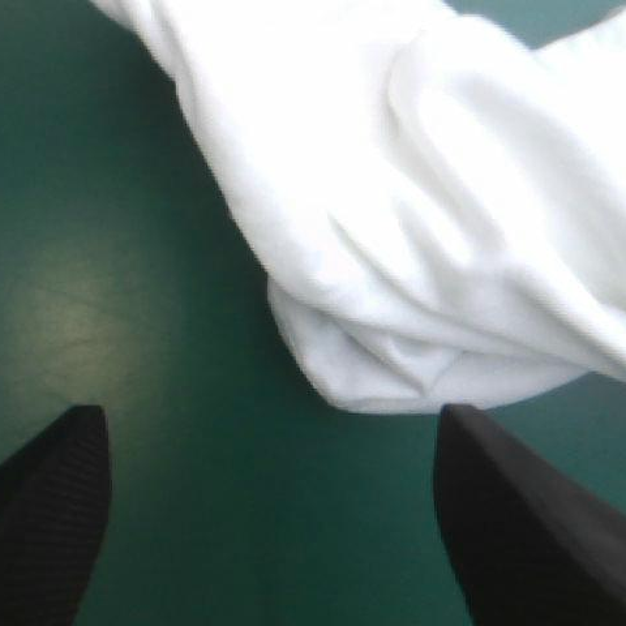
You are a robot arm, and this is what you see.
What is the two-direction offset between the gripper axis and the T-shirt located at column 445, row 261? Move 34 mm right and 29 mm up.
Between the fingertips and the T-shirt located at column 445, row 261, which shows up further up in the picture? In the picture, the T-shirt located at column 445, row 261 appears further up.
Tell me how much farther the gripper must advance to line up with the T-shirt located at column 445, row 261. 22 mm.
